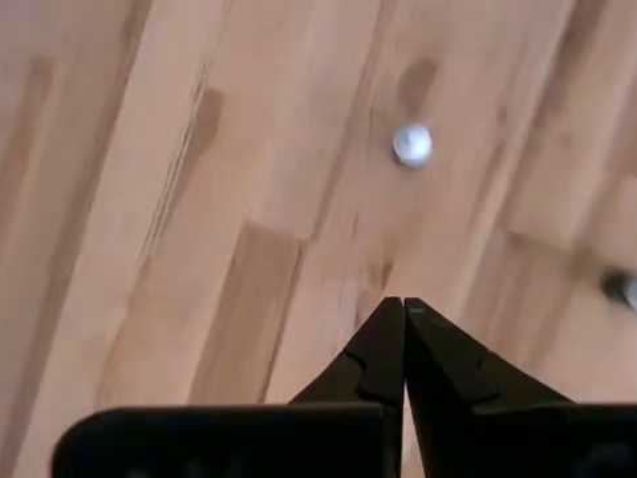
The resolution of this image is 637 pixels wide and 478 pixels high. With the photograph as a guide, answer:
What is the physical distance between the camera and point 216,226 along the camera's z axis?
0.829 feet

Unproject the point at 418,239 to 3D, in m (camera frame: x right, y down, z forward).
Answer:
(0.056, 0.000, 0.234)

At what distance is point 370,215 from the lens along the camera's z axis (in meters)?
0.24

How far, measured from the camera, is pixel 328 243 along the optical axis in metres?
0.24

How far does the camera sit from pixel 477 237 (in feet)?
0.75

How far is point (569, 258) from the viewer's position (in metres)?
0.22

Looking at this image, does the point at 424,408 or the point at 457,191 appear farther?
the point at 457,191

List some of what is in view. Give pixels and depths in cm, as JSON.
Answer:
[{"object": "white cap", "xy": [412, 144], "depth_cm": 19.7}]

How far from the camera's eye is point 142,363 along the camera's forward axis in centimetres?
26.5

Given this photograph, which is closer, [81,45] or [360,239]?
[360,239]

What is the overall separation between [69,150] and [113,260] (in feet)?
0.23

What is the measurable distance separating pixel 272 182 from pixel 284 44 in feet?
0.25

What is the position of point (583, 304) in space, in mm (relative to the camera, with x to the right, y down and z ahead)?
(146, 36, 221)

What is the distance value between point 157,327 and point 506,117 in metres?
0.23

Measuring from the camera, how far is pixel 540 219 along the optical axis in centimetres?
22.3

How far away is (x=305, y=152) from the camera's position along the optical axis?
0.24m

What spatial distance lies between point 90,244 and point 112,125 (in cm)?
7.0

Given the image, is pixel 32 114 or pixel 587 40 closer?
pixel 587 40
